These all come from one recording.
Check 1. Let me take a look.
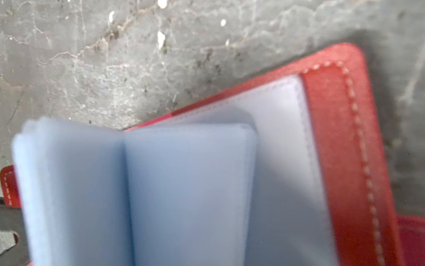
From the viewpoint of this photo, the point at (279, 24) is 8.5 cm away.
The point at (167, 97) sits 10.6 cm from the camera.
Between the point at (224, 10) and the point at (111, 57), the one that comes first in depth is the point at (224, 10).
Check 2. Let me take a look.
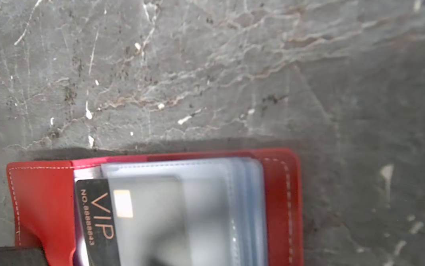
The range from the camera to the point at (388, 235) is 8.6 cm.
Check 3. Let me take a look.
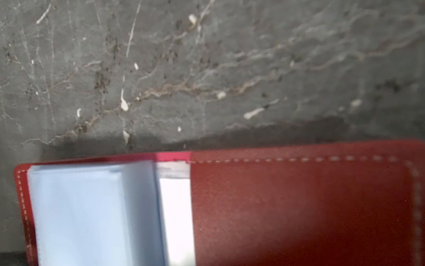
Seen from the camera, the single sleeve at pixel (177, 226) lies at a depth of 9.4 cm.
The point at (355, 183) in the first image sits 7.3 cm from the camera.
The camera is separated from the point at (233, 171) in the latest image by 8.5 cm.
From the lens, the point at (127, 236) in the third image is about 8.8 cm away.
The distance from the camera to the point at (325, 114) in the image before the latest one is 9.1 cm.
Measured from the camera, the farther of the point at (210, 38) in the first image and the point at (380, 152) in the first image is the point at (210, 38) in the first image.
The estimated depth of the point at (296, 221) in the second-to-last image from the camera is 9.2 cm.
